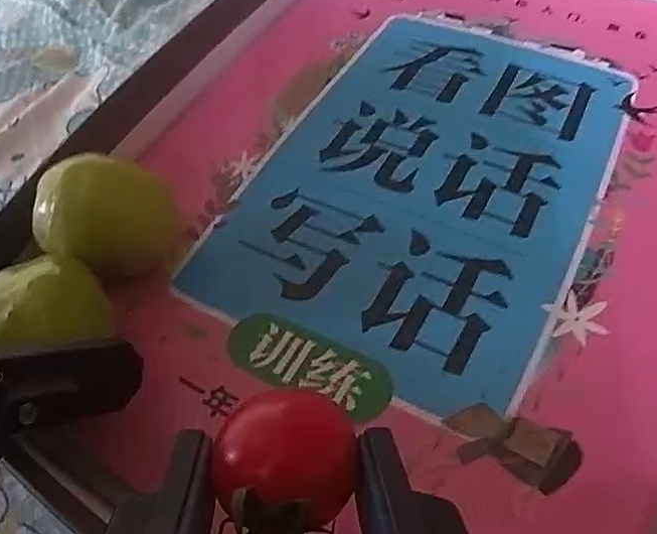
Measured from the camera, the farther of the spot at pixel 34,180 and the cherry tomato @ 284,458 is the spot at pixel 34,180.
